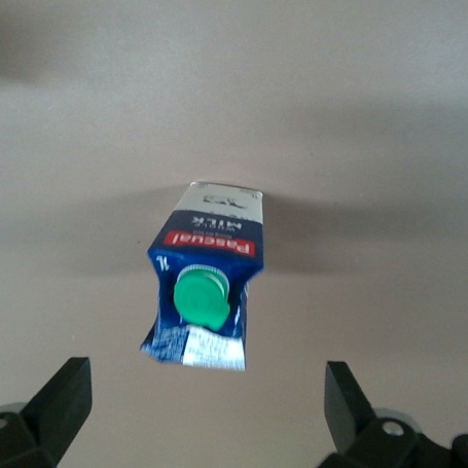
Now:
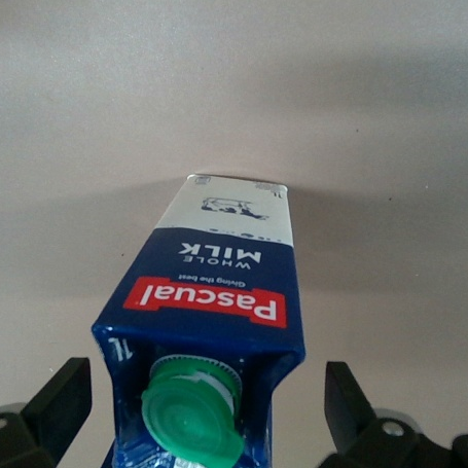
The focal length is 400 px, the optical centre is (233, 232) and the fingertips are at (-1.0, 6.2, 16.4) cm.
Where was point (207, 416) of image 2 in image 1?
[210, 295]
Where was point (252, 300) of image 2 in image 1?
[235, 244]
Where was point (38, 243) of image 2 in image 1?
[72, 231]
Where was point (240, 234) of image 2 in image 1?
[228, 215]
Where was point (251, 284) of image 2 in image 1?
[235, 237]
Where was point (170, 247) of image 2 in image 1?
[185, 219]
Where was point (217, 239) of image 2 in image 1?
[214, 216]
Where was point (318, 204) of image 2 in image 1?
[284, 206]
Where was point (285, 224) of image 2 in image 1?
[258, 212]
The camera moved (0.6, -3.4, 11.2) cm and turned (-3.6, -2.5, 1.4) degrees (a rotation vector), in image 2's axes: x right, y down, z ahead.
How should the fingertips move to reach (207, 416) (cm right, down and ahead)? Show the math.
In image 1: (210, 295)
Lens distortion: small
Corrected for the turn = (210, 295) rotated by (3.6, 2.5, -1.4) degrees = (229, 270)
Parallax in y = 270 − 416 = -146 px
Pixels from centre = 270 − 232 = 38 px
Depth = (focal length × move down − pixels from centre × move ahead) / parallax = (400 × (-3.4) − 38 × 11.2) / (-146) = (-1360 − 425.6) / (-146) = -1785.6 / (-146) = 12.2 cm
Right of the camera = (x − centre x) × depth / focal length = (207 − 233) × 12.2 / 400 = -0.8 cm
Down from the camera = (y − centre y) × depth / focal length = (416 − 232) × 12.2 / 400 = 5.6 cm
Offset = (right, down, depth) − fingertips = (-0.8, 5.6, 12.2) − (-1.0, 6.2, 16.4) = (0.2, -0.6, -4.2) cm
Would closing now pinch that exact spot? maybe
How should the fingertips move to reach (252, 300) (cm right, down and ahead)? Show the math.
In image 1: (235, 244)
Lens distortion: small
Corrected for the turn = (235, 244) rotated by (3.6, 2.5, -1.4) degrees = (252, 219)
Parallax in y = 219 − 300 = -81 px
Pixels from centre = 219 − 232 = -13 px
Depth = (focal length × move down − pixels from centre × move ahead) / parallax = (400 × (-3.4) − (-13) × 11.2) / (-81) = (-1360 − (-145.6)) / (-81) = -1214.4 / (-81) = 15.0 cm
Right of the camera = (x − centre x) × depth / focal length = (252 − 233) × 15.0 / 400 = 0.7 cm
Down from the camera = (y − centre y) × depth / focal length = (300 − 232) × 15.0 / 400 = 2.5 cm
Offset = (right, down, depth) − fingertips = (0.7, 2.5, 15.0) − (-1.0, 6.2, 16.4) = (1.7, -3.7, -1.4) cm
Would closing now pinch that exact spot? no
